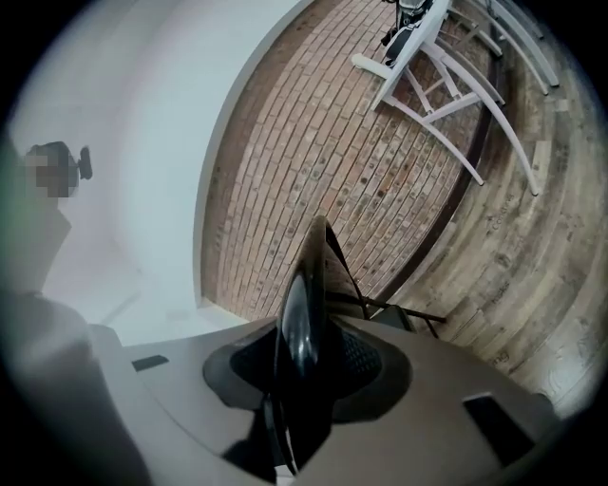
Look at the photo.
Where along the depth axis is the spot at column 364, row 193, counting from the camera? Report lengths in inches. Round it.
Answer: 27
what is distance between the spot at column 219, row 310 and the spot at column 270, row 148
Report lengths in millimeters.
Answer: 1416
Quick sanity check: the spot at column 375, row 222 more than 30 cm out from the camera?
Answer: yes
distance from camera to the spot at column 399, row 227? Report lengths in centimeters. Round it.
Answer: 71
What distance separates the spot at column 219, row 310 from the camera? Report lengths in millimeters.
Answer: 1189
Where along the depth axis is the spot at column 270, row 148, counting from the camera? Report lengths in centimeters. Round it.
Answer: 64
